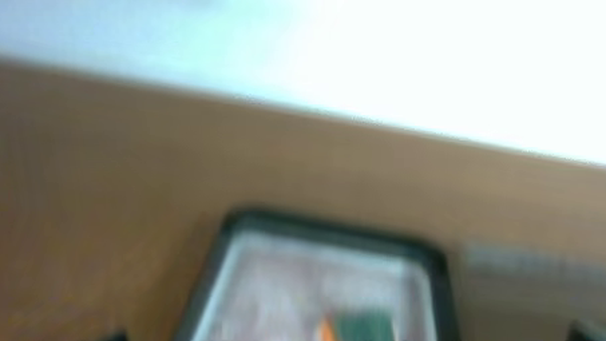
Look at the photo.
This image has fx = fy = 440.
<question>Please tell me the depth of point x=145, y=250 as seen from the camera. No need to be exact.</question>
<answer>368 millimeters</answer>
<question>Depth estimate for point x=246, y=75, please. No need to be exact.</question>
<answer>622 millimeters</answer>
<question>how far apart point x=145, y=250 and point x=570, y=281
No need to be exact.</question>
<answer>398 millimeters</answer>
<question>Does the camera see point x=54, y=16 from a shorter distance than point x=31, y=301?</question>
<answer>No</answer>
